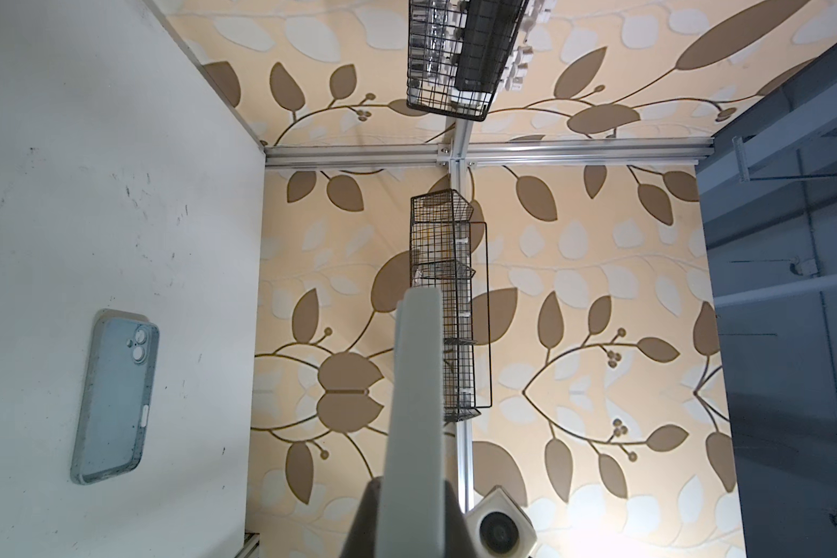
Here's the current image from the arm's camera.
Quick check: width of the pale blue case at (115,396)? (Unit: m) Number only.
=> 0.075
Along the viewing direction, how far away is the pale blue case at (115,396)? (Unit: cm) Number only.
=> 37.2
